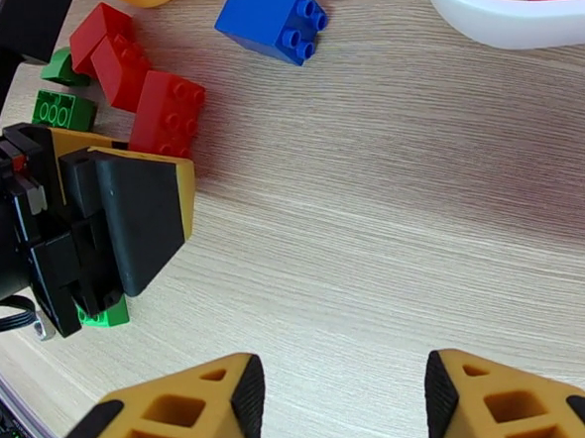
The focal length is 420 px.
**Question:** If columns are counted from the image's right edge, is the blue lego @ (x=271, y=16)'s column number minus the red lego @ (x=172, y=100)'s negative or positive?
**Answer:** Negative.

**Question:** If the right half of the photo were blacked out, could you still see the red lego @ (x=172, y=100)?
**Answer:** Yes.

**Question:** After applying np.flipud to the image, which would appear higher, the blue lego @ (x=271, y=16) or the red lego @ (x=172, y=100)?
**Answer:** The red lego.

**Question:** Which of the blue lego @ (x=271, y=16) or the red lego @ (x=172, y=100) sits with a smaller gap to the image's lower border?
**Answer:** The red lego.

